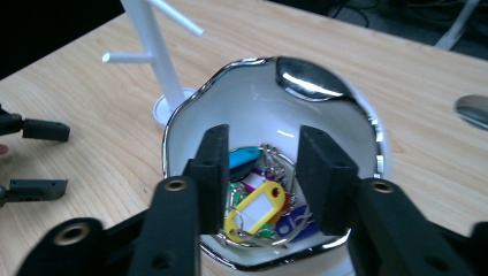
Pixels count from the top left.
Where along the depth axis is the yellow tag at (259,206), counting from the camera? About 6.4 in
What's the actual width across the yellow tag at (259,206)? About 0.7 in
